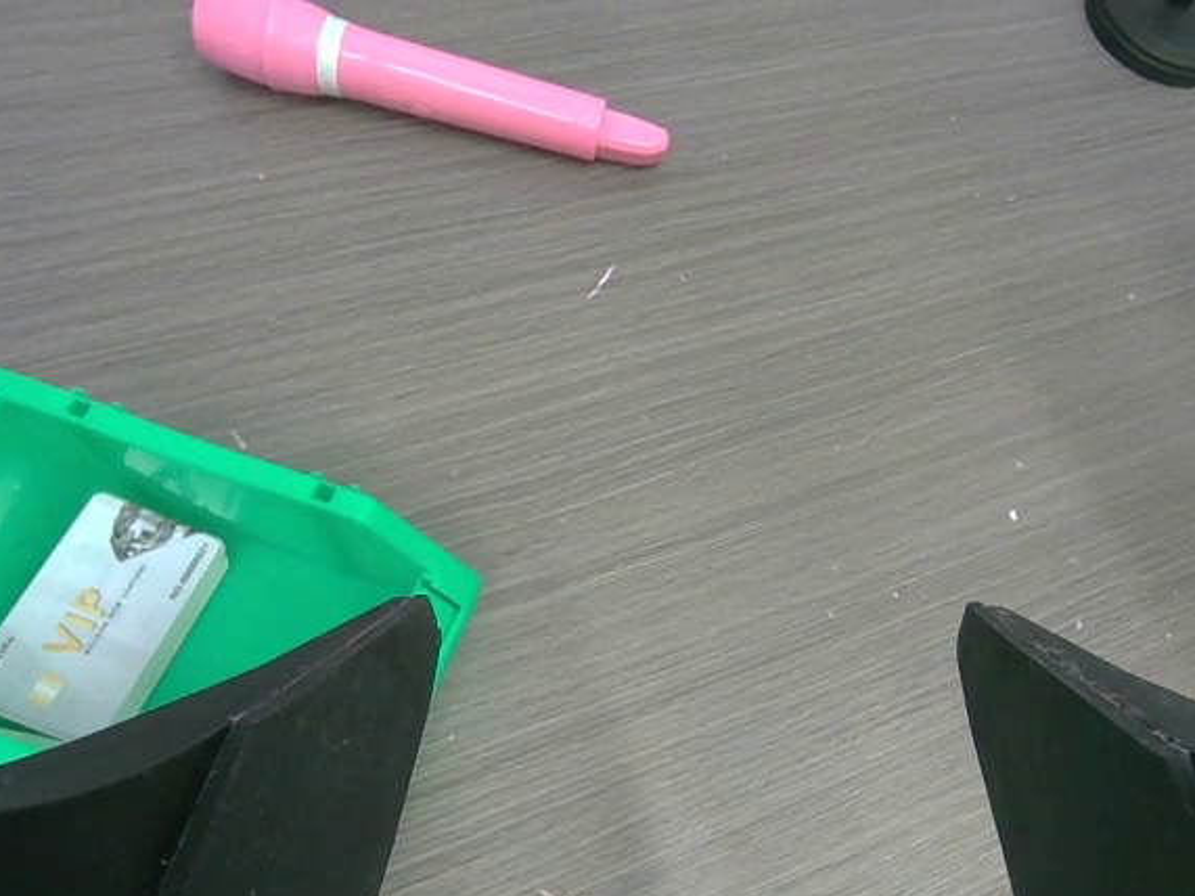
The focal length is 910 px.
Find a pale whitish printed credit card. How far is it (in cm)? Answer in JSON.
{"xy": [80, 650], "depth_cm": 33.7}
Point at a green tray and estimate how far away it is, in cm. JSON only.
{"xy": [36, 449], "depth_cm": 33.0}
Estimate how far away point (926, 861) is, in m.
0.387
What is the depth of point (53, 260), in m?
0.409
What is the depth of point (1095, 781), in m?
0.098
